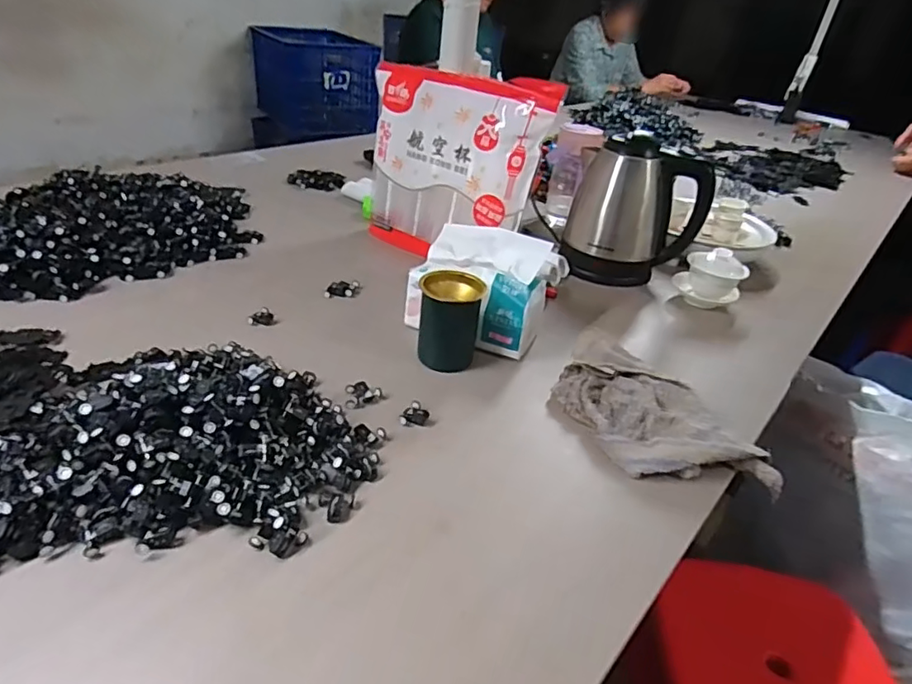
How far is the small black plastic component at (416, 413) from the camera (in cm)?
60.5
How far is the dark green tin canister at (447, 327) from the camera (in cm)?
69.2
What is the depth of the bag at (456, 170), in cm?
89.7
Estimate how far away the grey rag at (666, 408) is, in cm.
61.2
